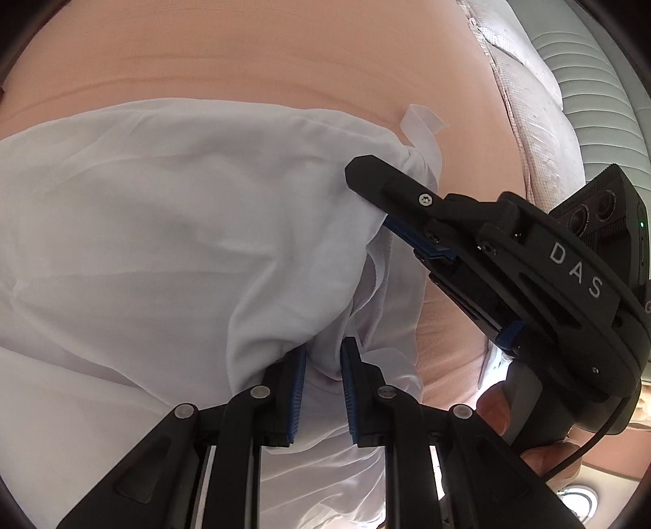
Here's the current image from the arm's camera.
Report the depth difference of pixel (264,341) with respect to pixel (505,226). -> 39 mm
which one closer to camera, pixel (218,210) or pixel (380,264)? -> pixel (218,210)
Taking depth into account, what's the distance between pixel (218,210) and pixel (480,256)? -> 121 mm
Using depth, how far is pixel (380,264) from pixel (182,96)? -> 156 mm
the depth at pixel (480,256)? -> 89 mm
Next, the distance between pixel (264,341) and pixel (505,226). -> 121 mm
